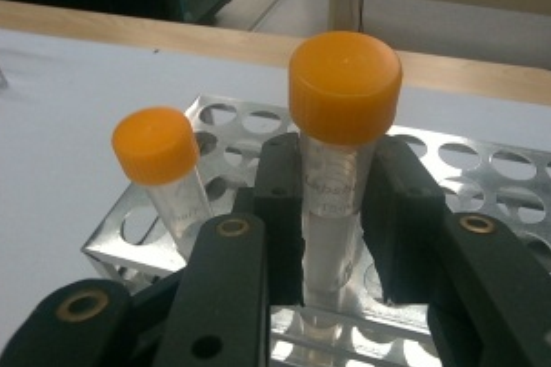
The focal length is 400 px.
If they were matching objects, which would take up more pixels in this wrist-camera shot, the orange cap at (344, 71) or the orange-capped tube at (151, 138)? the orange cap
If this photo were printed on thin paper and viewed from the back against a light, which side would the orange-capped tube be on, right or left? right
Hit the orange-capped tube from its right side, as seen in the image: would it move toward the picture's middle? no
